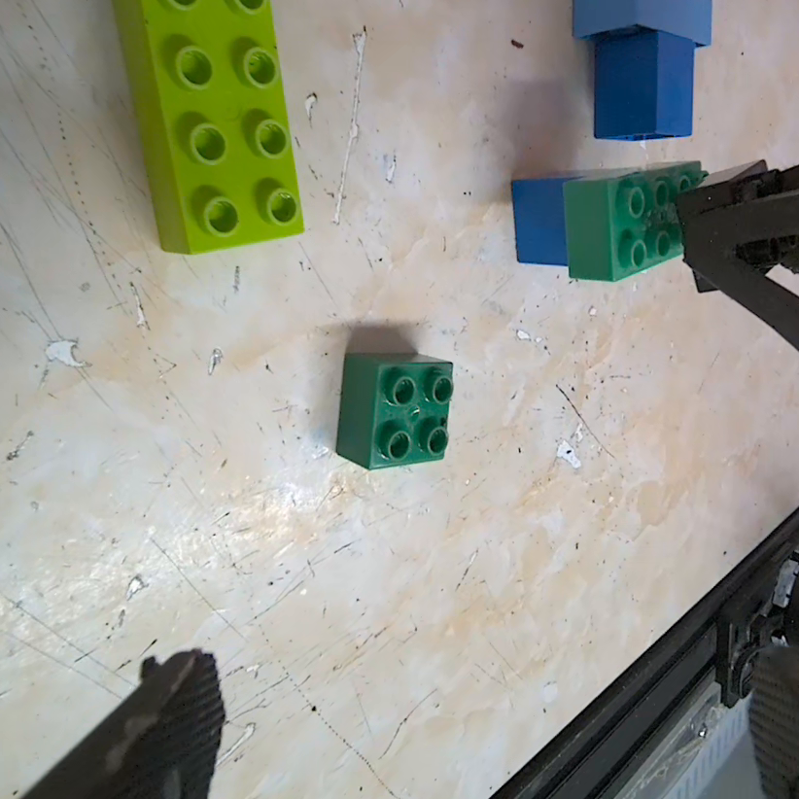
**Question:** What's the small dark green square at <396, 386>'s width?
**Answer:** A grasp on the small dark green square at <396, 386> requires a jaw opening of about 3.5 cm.

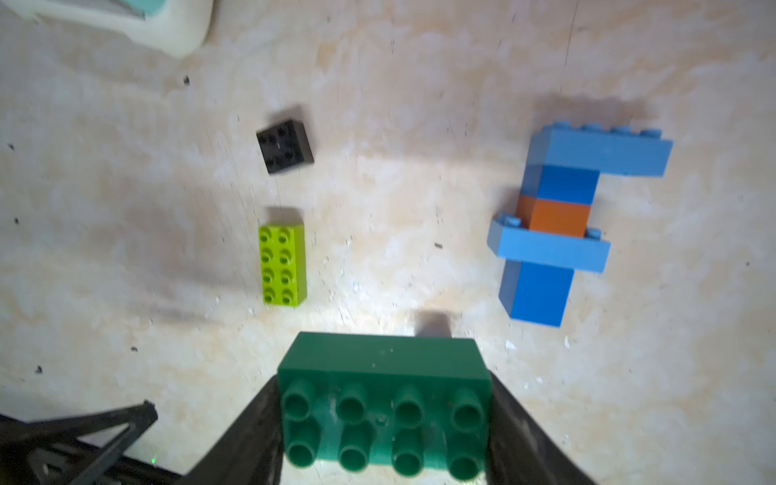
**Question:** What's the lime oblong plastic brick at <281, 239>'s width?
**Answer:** A grasp on the lime oblong plastic brick at <281, 239> requires a jaw opening of about 3.7 cm.

